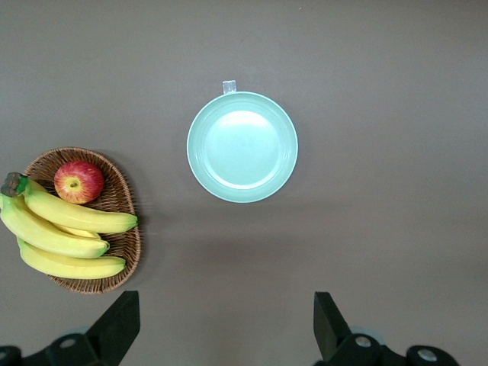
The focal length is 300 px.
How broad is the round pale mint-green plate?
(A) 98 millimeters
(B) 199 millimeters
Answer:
(B)
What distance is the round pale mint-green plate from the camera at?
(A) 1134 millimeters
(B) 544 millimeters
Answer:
(B)
